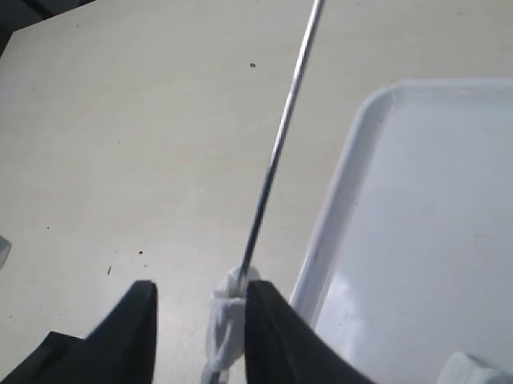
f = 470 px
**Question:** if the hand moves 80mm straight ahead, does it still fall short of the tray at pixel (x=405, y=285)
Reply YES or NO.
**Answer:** YES

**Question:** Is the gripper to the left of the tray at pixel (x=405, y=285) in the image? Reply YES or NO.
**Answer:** YES

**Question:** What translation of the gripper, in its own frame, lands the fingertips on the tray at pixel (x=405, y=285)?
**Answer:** right by 122mm; down by 82mm; forward by 143mm

